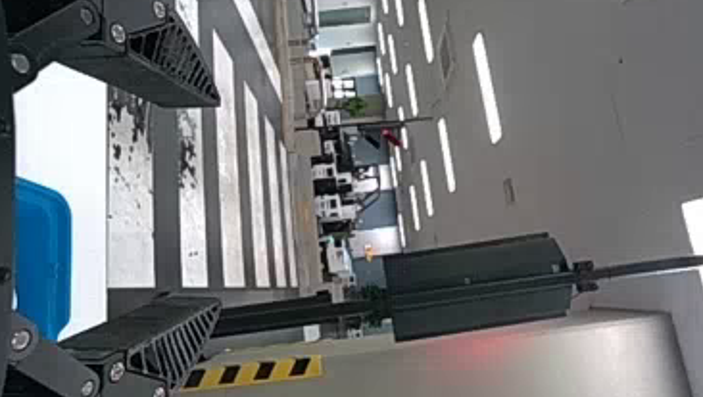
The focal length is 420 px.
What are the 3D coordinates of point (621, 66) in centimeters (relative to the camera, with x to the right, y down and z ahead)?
(168.2, -82.8, 253.5)

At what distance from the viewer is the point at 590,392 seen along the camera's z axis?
215.1cm

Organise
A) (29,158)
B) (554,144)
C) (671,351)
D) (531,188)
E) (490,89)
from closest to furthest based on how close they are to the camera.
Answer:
1. (29,158)
2. (671,351)
3. (554,144)
4. (531,188)
5. (490,89)

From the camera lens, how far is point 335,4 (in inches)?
313.86

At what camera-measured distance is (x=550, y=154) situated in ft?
11.271

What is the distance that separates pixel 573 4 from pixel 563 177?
1.284m

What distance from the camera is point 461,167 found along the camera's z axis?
18.489 ft

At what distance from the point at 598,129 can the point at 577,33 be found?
0.759 metres

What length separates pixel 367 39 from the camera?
8.079 meters

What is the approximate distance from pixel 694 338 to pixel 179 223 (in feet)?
9.681

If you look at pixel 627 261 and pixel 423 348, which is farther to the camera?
pixel 627 261

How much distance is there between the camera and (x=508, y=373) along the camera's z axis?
219.2cm

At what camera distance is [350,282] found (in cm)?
794.4

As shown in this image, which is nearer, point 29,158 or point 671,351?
point 29,158

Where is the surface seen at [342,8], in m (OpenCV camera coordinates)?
(-0.164, -3.663, 8.014)

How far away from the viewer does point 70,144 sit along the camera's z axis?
1.720 ft

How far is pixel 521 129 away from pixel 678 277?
204.0 centimetres

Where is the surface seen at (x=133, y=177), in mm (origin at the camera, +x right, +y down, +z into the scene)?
(-1105, -107, 2136)

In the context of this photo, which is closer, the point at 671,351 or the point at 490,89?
the point at 671,351

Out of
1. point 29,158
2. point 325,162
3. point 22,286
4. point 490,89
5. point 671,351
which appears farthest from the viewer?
point 325,162

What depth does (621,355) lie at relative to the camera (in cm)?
219.0

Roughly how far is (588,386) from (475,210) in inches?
125.71

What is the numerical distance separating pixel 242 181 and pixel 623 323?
10.822 feet
